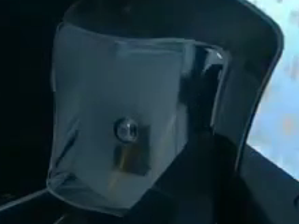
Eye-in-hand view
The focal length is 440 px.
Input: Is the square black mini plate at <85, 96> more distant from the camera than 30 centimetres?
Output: nope
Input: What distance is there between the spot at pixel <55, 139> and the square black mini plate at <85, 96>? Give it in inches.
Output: That's roughly 0.8 inches.
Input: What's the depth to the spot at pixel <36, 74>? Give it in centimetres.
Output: It's about 16.0 centimetres away.
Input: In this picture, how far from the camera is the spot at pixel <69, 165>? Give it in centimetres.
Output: Maybe 16.0 centimetres.
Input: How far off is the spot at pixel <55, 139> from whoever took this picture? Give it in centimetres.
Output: Approximately 16.2 centimetres.
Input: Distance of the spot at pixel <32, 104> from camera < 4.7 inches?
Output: nope
